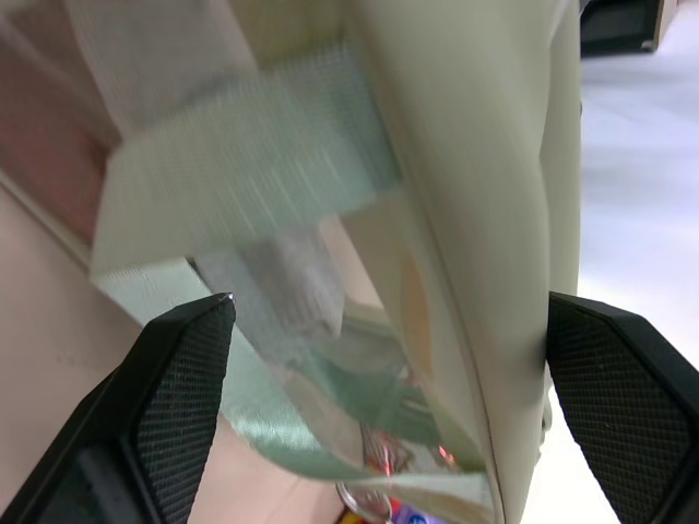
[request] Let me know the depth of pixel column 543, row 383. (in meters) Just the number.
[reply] 0.092
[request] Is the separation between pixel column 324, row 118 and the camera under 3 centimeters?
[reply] No
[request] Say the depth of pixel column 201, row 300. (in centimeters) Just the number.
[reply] 8.4
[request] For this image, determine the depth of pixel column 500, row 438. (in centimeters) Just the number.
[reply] 9.4
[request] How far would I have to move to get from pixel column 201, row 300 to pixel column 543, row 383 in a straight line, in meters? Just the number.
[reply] 0.073
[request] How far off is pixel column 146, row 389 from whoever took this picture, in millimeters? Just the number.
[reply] 62
